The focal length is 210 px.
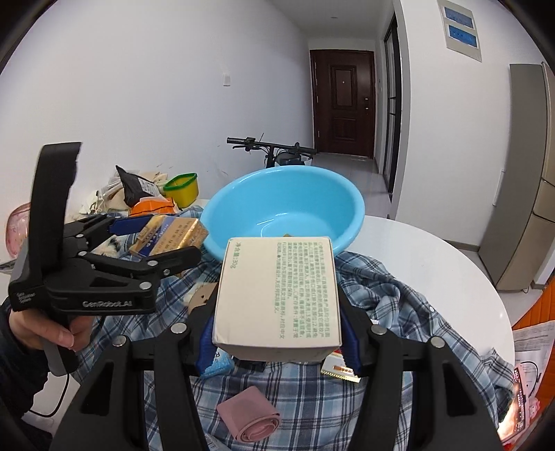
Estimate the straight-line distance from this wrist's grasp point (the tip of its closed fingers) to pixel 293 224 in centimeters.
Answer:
38.2

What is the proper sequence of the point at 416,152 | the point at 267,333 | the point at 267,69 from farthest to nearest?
1. the point at 267,69
2. the point at 416,152
3. the point at 267,333

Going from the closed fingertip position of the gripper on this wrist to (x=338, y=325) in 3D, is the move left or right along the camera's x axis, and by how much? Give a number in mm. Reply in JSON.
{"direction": "right", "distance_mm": 25}

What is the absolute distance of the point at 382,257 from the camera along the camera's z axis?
0.439m

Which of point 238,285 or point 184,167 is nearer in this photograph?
point 238,285

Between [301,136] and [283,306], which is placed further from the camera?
[301,136]

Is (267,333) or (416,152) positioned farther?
(416,152)

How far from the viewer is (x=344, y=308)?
8.9cm

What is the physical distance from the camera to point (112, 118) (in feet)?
1.878

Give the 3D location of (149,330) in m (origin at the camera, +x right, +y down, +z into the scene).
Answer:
(-0.205, 0.158, 0.273)

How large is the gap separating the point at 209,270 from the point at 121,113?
0.785 meters

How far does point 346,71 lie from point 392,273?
4099 mm

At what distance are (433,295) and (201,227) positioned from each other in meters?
0.427

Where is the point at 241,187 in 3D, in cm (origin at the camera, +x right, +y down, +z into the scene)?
(-8.1, -10.4, 47.7)

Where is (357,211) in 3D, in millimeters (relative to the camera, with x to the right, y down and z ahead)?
(134, -36, 334)

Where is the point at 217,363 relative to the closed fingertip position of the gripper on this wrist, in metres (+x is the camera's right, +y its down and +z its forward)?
(-0.079, 0.136, 0.106)

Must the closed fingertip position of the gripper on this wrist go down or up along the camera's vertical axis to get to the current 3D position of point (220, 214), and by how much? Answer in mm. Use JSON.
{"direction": "up", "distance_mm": 75}

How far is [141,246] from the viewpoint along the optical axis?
0.184m

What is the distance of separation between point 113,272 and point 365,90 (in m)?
4.296

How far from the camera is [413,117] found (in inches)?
42.87

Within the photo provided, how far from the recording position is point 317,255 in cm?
10.3

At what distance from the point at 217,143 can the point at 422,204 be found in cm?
160.7

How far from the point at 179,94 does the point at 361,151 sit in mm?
3723

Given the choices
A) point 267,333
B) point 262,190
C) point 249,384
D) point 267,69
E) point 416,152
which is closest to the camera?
point 267,333

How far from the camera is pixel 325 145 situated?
12.973ft

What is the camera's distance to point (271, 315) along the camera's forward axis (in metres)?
0.085

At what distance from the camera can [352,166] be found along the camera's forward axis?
3392mm
